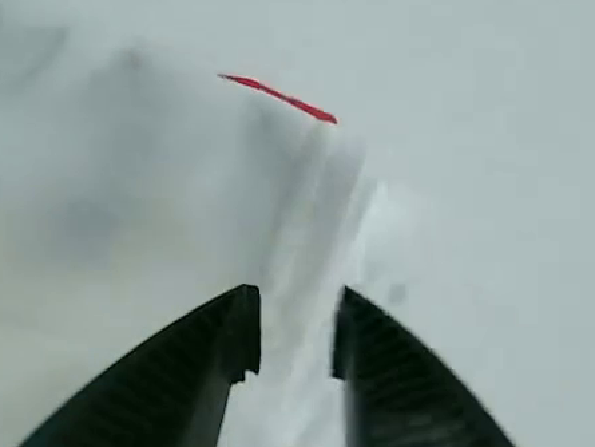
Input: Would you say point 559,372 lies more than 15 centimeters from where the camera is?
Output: Yes
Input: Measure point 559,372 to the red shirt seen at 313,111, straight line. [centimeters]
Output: 15.5 centimeters
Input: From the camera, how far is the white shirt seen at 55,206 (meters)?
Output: 0.203 meters
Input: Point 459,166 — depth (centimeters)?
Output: 26.0 centimeters
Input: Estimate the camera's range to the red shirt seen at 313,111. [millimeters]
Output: 239 millimeters
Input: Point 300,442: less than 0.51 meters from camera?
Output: Yes
